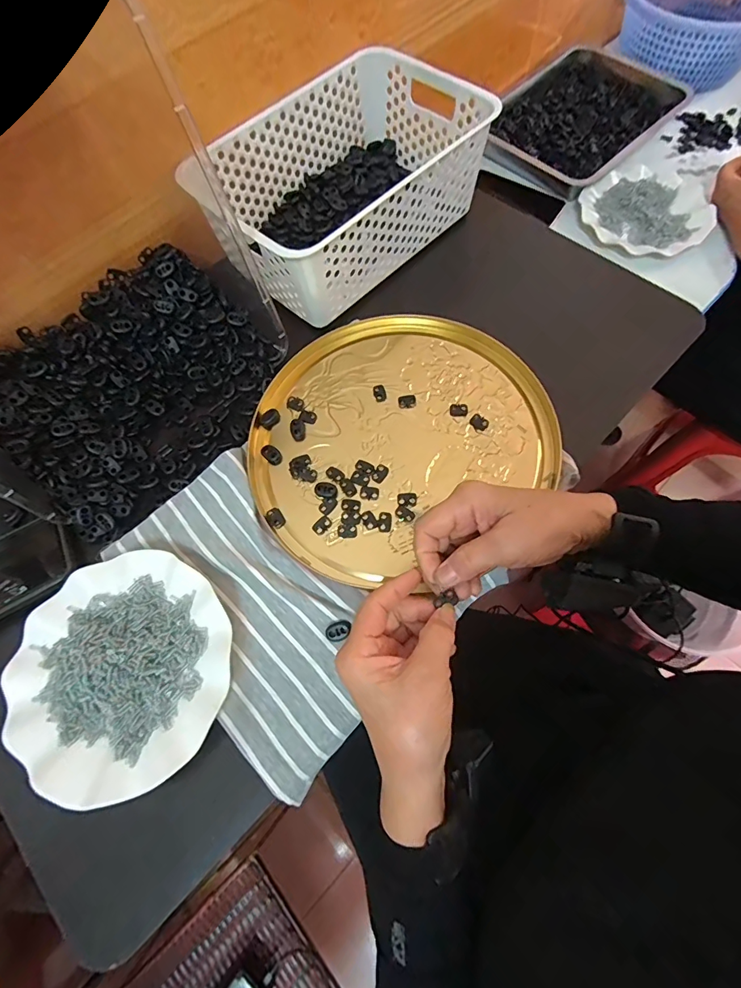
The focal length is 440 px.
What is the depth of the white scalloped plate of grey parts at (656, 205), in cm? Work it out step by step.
Endpoints: (579, 209), (716, 213)
True size ≈ 20.5 cm
Size in the image = √((716 - 579)² + (213 - 209)²) = 137 px
Distance = focal length · true size / size in the image = 440 · 20.5 / 137 = 65.8 cm
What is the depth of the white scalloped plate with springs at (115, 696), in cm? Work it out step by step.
Endpoints: (115, 556), (115, 805)
True size ≈ 20.7 cm
Size in the image = 805 - 556 = 249 px
Distance = focal length · true size / size in the image = 440 · 20.7 / 249 = 36.6 cm
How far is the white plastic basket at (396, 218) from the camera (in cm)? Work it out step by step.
Endpoints: (249, 252), (498, 97)
True size ≈ 33.8 cm
Size in the image = √((498 - 249)² + (252 - 97)²) = 293 px
Distance = focal length · true size / size in the image = 440 · 33.8 / 293 = 50.8 cm
